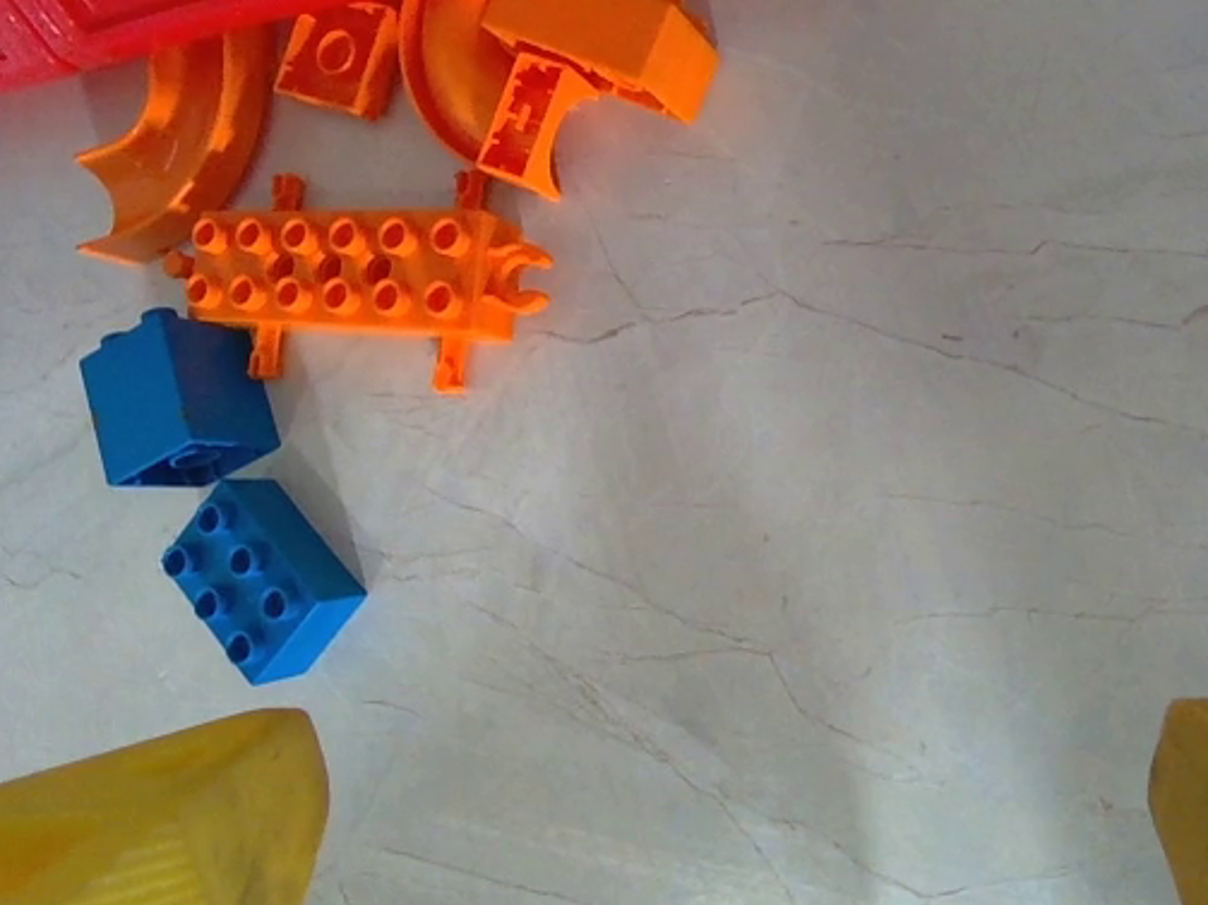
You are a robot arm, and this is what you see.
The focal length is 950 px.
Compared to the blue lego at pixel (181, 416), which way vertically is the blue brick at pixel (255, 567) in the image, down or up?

down

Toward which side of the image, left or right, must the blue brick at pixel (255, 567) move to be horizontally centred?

right

